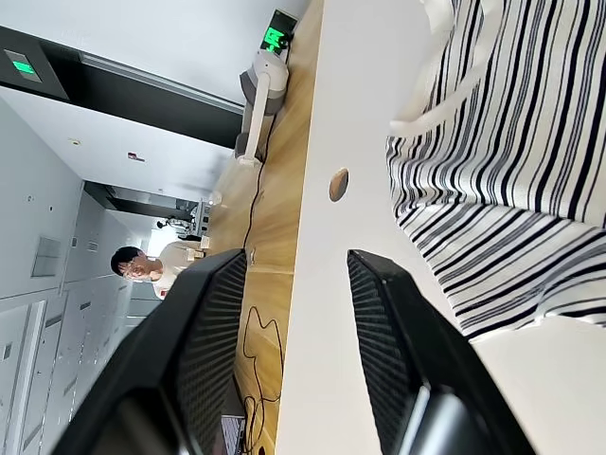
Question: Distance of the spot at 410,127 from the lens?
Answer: 26.8 centimetres.

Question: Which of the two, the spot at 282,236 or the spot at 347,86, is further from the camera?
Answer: The spot at 282,236.

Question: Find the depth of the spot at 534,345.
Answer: 15.6 centimetres.

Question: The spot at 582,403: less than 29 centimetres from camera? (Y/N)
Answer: Y.

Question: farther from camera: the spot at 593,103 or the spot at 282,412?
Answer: The spot at 282,412.

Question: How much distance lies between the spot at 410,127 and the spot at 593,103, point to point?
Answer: 13.7 centimetres.

